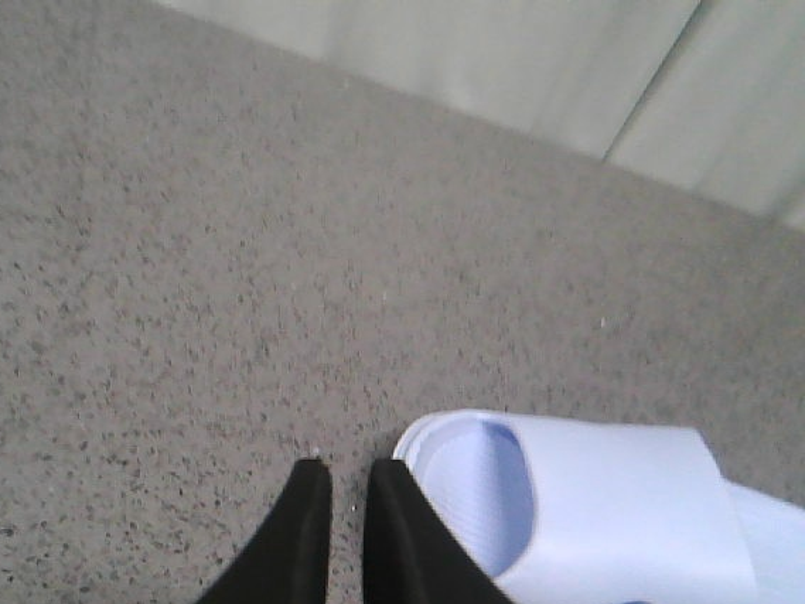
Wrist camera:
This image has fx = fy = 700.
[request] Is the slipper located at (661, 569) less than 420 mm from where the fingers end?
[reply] yes
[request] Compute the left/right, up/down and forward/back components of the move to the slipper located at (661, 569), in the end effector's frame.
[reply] 106 mm right, then 94 mm down, then 94 mm forward
